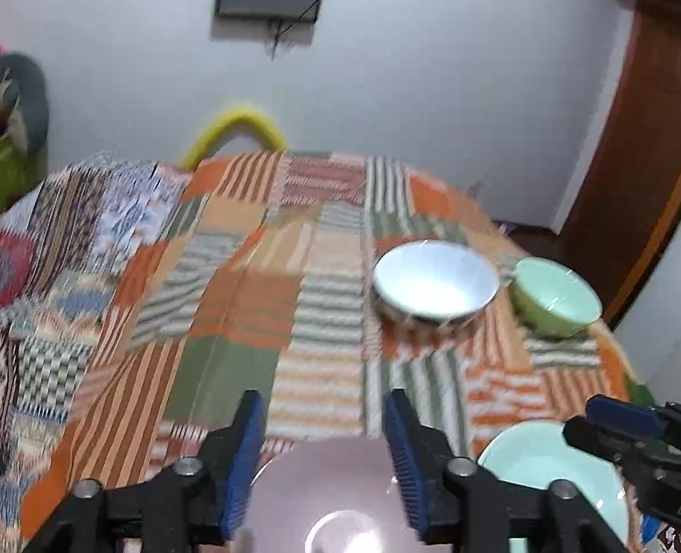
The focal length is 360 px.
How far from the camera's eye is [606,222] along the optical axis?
1759mm

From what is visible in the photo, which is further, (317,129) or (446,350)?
(317,129)

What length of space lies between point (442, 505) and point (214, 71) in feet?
5.095

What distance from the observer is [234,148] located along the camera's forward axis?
1439 millimetres

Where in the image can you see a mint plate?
[546,473]

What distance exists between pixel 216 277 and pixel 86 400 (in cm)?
23.4

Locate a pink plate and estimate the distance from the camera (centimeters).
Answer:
(344,542), 21.0 centimeters

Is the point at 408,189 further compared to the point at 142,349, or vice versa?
the point at 408,189

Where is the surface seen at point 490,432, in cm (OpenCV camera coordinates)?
(14.5, 14.5, 29.3)

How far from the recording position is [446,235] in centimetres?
61.8

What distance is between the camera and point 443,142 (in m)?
1.691

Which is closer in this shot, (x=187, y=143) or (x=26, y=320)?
(x=26, y=320)

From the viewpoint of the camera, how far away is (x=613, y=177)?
5.511ft

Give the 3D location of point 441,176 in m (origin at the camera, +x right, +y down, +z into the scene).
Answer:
(0.547, -0.549, 1.823)

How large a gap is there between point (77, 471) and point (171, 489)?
314 mm

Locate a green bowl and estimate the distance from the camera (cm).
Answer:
(555, 296), 47.2 cm

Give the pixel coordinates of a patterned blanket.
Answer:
[9, 351]

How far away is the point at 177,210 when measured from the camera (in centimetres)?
67.8

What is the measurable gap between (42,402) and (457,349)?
572mm

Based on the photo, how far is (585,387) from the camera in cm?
34.7

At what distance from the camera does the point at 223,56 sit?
1186mm
